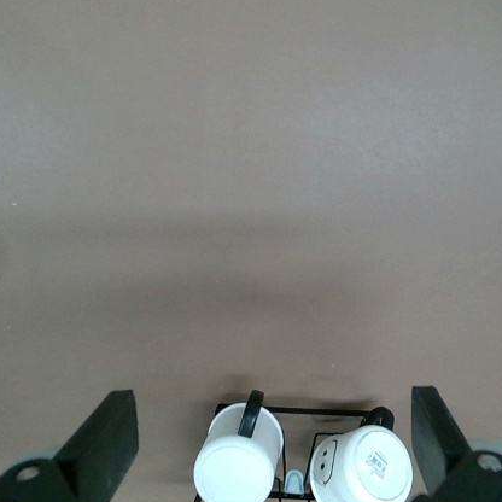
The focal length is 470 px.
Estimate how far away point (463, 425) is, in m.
0.638
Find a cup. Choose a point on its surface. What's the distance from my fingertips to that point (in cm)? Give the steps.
Where the fingertips would meet: pixel (275, 396), depth ≈ 16.4 cm
Cup: pixel (234, 471), depth ≈ 49.1 cm
Ahead = object depth - fingertip depth = 49.1 - 16.4 = 32.7 cm
Right of the fingertips ≈ -6.4 cm
Down from the fingertips ≈ 19.9 cm
Straight-line distance = √(ahead² + right² + down²) = √(32.7² + (-6.4)² + 19.9²) = 38.8 cm
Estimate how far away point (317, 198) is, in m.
0.606
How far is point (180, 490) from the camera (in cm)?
66.2
